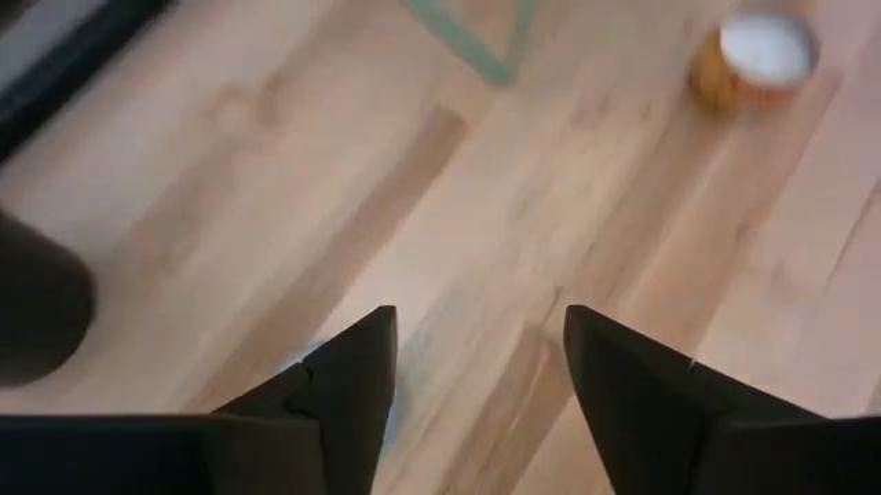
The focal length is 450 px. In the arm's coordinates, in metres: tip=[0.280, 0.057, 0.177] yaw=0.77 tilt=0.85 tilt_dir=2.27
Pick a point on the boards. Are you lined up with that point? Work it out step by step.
Boards: pixel (481, 365)
Spot straight below the gripper: (445, 413)
Error right in the picture ≈ 0.019 m
Error up in the picture ≈ 0.024 m
Picture right, in the arm's axes = (cos(yaw), sin(yaw)) = (cos(0.77), sin(0.77)) = (0.718, 0.696)
Picture up, in the arm's axes = (-sin(yaw), cos(yaw)) = (-0.696, 0.718)
Move = error right · picture right + error up · picture up = 0.019 · (0.718, 0.696) + 0.024 · (-0.696, 0.718) = (-0.003, 0.030) m
Target = tip + move = (0.280, 0.057) + (-0.003, 0.030) = (0.277, 0.087) m
Length of the move = √((-0.003)² + 0.030²) = 0.030 m
Lined up (within 0.02 m)? 0.030 ≥ 0.02, so no
